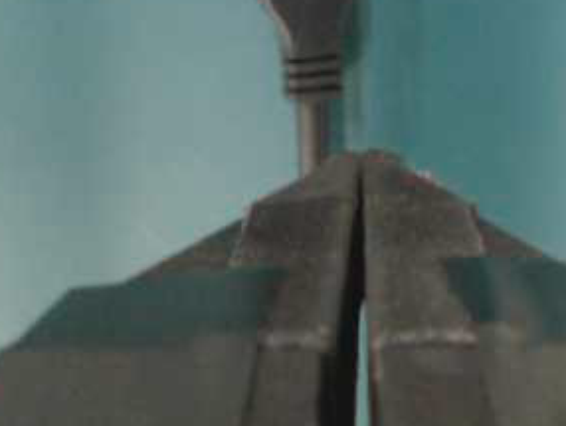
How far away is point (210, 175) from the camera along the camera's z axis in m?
0.23

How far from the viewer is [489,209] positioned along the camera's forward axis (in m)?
0.23

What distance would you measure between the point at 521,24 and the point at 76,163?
0.263 feet

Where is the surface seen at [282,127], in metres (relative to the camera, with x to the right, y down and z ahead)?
(0.000, -0.015, 0.221)

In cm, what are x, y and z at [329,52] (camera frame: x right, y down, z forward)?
(0.8, -2.6, 20.8)

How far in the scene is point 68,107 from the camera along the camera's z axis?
22.2 centimetres

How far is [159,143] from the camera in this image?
224 millimetres

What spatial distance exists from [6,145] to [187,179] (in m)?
0.03

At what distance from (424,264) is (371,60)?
0.11 m

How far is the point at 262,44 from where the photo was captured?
216 mm

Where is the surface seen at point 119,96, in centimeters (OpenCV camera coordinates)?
(-2.8, -2.0, 22.1)

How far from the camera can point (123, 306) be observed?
0.09m

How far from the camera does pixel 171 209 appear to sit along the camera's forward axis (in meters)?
0.23

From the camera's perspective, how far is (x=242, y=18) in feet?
0.70

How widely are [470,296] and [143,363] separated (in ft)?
0.09

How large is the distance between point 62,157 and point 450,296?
0.14 m

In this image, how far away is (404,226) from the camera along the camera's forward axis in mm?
122
